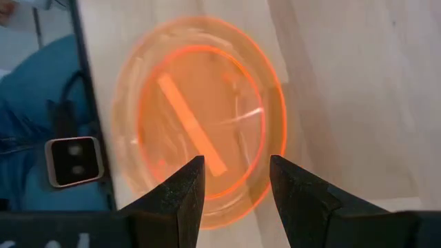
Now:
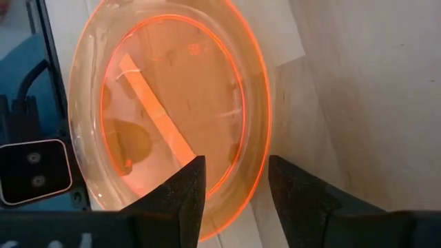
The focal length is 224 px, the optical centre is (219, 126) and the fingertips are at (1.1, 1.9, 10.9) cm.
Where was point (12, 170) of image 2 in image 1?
[60, 160]
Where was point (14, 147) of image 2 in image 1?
[61, 141]
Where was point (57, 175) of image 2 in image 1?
[91, 166]
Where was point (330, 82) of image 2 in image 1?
[307, 104]
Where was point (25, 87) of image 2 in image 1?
[65, 93]
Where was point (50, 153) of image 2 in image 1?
[86, 148]
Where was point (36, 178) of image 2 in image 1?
[76, 167]
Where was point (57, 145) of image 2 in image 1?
[91, 142]
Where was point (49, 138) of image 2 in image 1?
[85, 136]
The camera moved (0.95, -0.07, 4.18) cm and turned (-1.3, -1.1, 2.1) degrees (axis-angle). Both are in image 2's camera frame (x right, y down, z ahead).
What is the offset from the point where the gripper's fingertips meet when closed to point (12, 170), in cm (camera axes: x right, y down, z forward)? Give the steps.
Same point in image 1: (60, 160)
Lens distortion: small
With the camera's turn undone = (60, 160) rotated by (1.3, 1.1, -2.1) degrees = (68, 160)
Parallax in x = 68 - 12 = 56 px
Pixels from centre = 68 - 219 = -151 px
Depth = (focal length · move right - pixels from centre · move ahead) / parallax = (224 · 0.95 - (-151) · 4.18) / 56 = (212.8 - (-631.18)) / 56 = 843.98 / 56 = 15.1 cm
Right of the camera = (x - centre x) · depth / focal length = (12 - 219) · 15.1 / 224 = -14.0 cm
Down from the camera = (y - centre y) · depth / focal length = (170 - 126) · 15.1 / 224 = 3.0 cm
Offset = (right, down, depth) - fingertips = (-14.0, 3.0, 15.1) - (1.1, 1.9, 10.9) = (-15.1, 1.1, 4.2) cm
Between the fingers? no
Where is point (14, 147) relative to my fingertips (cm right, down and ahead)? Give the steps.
Same point in image 1: (61, 141)
Lens distortion: small
With the camera's turn undone = (61, 141) rotated by (1.3, 1.1, -2.1) degrees = (68, 141)
Parallax in x = 68 - 14 = 54 px
Pixels from centre = 68 - 219 = -151 px
Depth = (focal length · move right - pixels from centre · move ahead) / parallax = (224 · 0.95 - (-151) · 4.18) / 54 = (212.8 - (-631.18)) / 54 = 843.98 / 54 = 15.6 cm
Right of the camera = (x - centre x) · depth / focal length = (14 - 219) · 15.6 / 224 = -14.3 cm
Down from the camera = (y - centre y) · depth / focal length = (147 - 126) · 15.6 / 224 = 1.5 cm
Offset = (right, down, depth) - fingertips = (-14.3, 1.5, 15.6) - (1.1, 1.9, 10.9) = (-15.4, -0.4, 4.7) cm
Between the fingers? no
